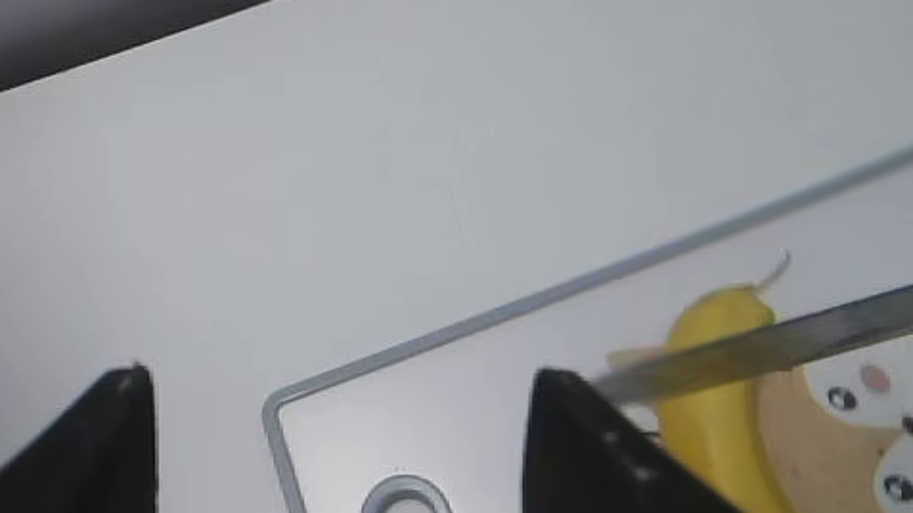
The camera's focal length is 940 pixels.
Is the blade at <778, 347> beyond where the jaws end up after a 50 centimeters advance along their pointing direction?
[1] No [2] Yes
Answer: 1
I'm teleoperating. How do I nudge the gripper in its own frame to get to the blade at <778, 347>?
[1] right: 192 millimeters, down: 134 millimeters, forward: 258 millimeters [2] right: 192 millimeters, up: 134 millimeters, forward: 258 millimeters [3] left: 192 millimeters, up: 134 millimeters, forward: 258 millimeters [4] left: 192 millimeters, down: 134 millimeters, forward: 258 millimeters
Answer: 1
